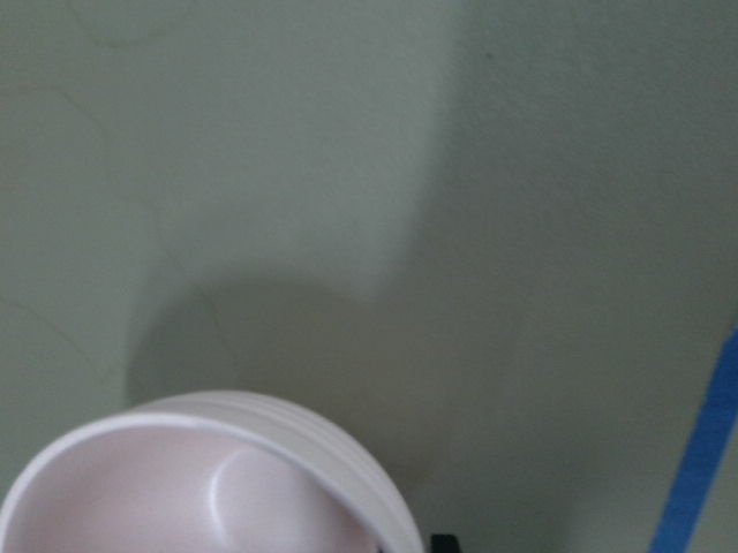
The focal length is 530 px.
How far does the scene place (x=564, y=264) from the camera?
0.511 ft

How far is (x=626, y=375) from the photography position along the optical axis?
15.8 cm

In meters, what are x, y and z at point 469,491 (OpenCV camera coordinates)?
(0.033, 0.071, 0.174)

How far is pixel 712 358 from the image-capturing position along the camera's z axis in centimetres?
15.2

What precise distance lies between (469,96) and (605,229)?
0.179ft

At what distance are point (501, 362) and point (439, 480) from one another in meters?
0.046

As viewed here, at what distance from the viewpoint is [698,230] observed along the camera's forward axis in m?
0.147

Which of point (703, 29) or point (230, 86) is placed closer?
point (703, 29)

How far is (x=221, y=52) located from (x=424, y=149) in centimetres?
7.0

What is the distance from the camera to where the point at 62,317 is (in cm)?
19.3

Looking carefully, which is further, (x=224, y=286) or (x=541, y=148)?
(x=224, y=286)

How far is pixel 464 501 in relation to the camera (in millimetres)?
175

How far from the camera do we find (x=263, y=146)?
0.167 meters

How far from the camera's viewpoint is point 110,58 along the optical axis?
171mm

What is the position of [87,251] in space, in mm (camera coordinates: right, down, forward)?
(-99, -8, 186)

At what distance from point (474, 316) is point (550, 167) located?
0.049m

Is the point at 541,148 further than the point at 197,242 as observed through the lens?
No

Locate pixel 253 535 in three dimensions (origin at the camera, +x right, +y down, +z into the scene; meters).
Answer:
(-0.040, 0.091, 0.184)

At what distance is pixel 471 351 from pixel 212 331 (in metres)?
0.087

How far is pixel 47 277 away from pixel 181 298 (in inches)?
2.07

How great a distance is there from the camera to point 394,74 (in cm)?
15.5
